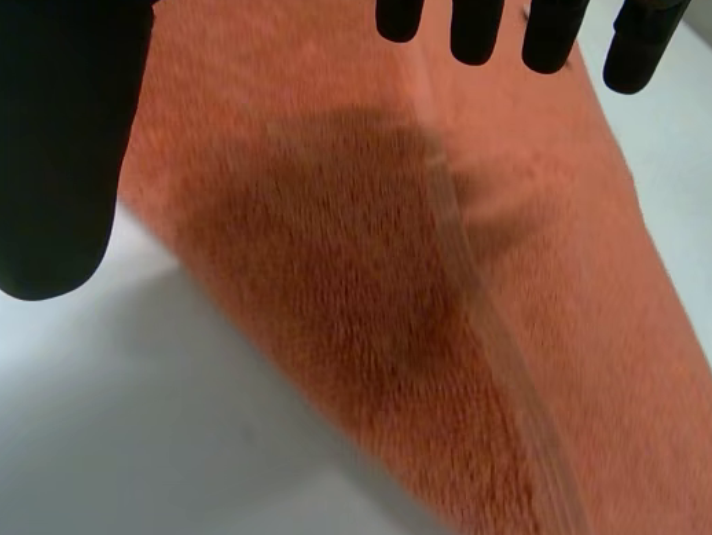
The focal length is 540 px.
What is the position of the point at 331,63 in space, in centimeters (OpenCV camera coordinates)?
(-1.1, -9.0, 23.7)

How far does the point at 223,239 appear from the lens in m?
0.172

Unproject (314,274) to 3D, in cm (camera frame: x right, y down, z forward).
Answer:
(-1.4, 0.2, 17.9)

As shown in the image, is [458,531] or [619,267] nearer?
[458,531]

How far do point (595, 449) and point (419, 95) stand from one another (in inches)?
6.40

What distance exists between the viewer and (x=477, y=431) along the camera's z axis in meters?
0.170

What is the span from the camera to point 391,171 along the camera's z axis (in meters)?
0.213

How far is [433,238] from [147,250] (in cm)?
9.9

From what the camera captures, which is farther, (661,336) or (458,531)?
(661,336)

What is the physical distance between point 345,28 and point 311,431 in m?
0.187

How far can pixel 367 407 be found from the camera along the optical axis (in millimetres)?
165

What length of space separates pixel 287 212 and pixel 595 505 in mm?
141

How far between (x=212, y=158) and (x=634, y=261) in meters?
0.200

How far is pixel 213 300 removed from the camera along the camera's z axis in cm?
16.3

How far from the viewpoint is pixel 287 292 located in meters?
0.173

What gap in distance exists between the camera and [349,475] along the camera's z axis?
154 mm

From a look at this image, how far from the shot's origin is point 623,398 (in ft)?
0.676

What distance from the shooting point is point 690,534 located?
187 millimetres

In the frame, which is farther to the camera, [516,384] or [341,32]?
[341,32]

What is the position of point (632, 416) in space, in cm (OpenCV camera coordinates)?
(10.6, 5.7, 20.4)

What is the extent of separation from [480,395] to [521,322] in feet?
0.131
